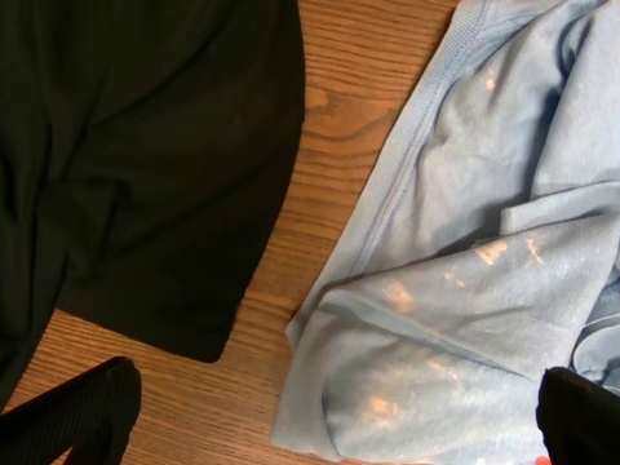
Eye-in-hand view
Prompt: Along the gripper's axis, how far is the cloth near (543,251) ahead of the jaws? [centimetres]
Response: Something like 10.5 centimetres.

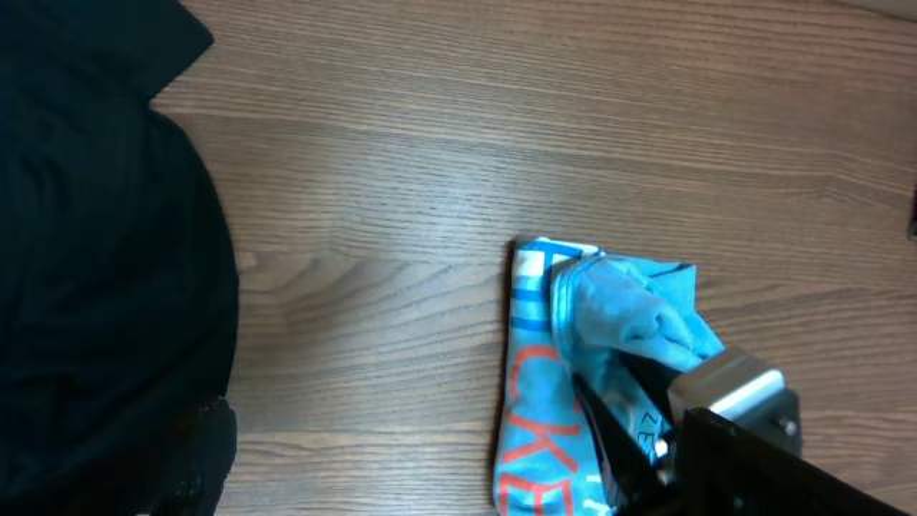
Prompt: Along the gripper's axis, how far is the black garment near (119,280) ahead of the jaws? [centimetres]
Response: Something like 17.5 centimetres.

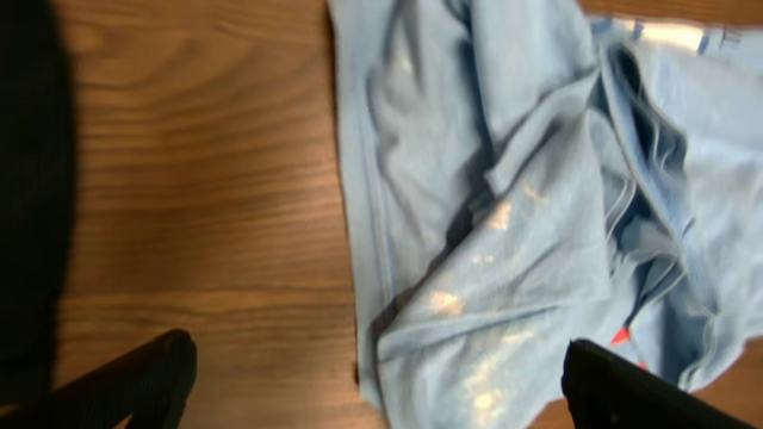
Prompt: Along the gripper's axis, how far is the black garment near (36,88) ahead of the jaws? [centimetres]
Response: Something like 10.2 centimetres.

